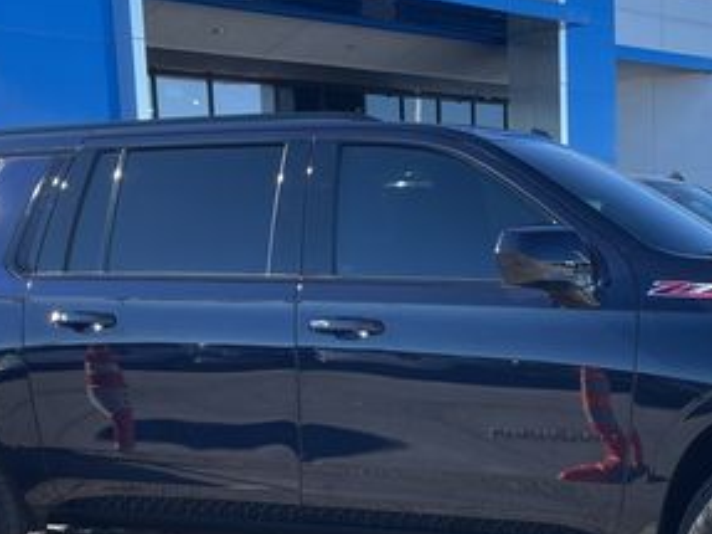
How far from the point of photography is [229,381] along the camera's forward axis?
4.56 meters

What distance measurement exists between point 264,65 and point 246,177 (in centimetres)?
1766

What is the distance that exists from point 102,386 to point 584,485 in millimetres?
1939

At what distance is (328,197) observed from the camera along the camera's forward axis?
4.61 m

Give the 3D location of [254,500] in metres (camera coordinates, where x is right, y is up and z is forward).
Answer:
(-0.39, -0.89, 4.59)

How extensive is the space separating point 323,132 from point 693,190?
6.74 m

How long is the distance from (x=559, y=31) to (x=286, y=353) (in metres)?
16.2

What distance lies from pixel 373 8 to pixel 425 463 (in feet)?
48.5

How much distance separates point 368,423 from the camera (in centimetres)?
433

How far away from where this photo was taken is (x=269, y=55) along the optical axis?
21.3 meters

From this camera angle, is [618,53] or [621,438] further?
[618,53]

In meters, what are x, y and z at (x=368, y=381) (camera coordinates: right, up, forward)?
(0.05, -0.41, 4.33)

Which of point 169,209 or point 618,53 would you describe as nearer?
point 169,209

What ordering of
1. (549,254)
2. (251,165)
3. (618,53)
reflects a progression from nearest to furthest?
(549,254) → (251,165) → (618,53)

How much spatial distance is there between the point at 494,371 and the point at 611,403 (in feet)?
1.38

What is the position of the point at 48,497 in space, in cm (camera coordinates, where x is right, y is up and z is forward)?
(-125, -95, 499)

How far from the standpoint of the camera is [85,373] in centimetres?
482

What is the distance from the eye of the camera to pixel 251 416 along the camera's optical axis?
4532 mm

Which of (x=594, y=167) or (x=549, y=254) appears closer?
(x=549, y=254)

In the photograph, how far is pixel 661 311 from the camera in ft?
13.1

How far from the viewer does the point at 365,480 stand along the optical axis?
4360mm

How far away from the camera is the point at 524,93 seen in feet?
66.9

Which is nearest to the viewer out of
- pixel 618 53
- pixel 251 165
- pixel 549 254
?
pixel 549 254
